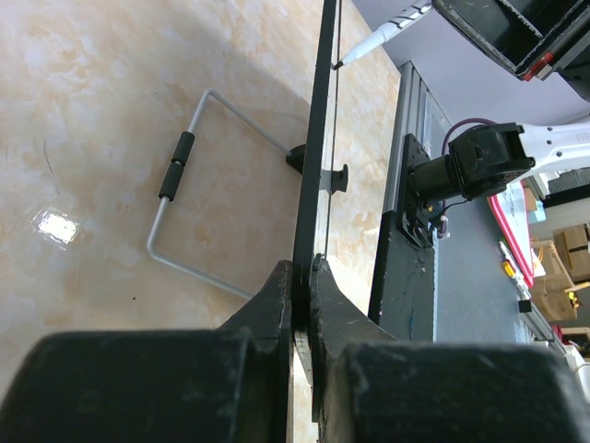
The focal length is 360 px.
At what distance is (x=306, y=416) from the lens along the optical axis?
28.7 cm

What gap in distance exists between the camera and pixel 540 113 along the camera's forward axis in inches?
30.05

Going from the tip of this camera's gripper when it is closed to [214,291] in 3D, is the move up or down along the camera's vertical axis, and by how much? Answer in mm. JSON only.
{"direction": "down", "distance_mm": 30}

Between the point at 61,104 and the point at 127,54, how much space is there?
68 millimetres

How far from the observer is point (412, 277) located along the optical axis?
1.542ft

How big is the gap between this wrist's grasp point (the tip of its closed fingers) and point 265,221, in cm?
16.6

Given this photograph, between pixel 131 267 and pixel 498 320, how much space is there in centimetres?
68.3

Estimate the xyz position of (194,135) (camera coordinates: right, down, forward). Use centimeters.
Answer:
(-8.2, -6.8, 28.0)

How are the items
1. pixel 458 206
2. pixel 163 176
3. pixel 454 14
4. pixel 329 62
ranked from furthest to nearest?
pixel 458 206
pixel 163 176
pixel 454 14
pixel 329 62

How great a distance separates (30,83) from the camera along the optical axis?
0.204 m

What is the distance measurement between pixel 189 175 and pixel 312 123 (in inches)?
6.69

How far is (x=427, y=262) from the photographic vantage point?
20.15 inches

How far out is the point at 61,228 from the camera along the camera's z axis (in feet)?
0.643

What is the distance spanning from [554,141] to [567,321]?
116.59 inches

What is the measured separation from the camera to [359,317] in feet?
0.291

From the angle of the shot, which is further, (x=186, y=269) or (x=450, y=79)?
(x=450, y=79)

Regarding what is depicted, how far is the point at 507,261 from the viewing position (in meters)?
0.800

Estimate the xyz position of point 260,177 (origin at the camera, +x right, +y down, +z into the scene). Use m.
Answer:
(-0.035, -0.039, 0.320)

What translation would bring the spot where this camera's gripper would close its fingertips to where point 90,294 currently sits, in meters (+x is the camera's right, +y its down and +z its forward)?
(-0.117, 0.021, 0.049)

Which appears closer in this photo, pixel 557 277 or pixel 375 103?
pixel 375 103

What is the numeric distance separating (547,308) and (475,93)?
8.589ft

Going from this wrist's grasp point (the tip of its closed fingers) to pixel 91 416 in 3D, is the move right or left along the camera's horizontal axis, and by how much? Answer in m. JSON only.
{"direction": "left", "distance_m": 0.018}

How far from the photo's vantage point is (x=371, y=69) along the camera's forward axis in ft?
1.867

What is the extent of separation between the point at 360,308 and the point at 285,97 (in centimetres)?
23.6

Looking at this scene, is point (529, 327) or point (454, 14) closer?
point (454, 14)

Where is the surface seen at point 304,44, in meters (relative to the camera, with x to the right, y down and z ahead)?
(0.006, -0.217, 0.438)

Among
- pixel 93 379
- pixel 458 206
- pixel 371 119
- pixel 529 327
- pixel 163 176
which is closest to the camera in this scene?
pixel 93 379
